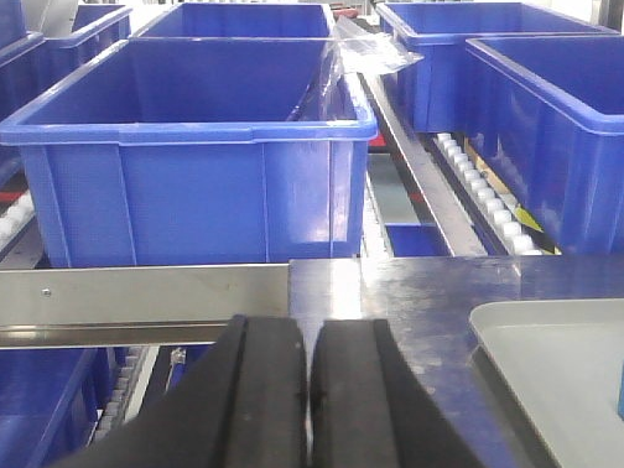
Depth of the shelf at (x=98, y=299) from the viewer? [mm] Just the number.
623
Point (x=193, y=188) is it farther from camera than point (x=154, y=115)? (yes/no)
no
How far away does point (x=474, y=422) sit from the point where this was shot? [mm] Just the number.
365
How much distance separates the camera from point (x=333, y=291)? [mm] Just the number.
525
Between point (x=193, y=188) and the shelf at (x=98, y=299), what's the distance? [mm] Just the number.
156
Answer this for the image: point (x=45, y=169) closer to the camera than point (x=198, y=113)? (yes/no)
yes
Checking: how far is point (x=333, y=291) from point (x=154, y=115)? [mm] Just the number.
583
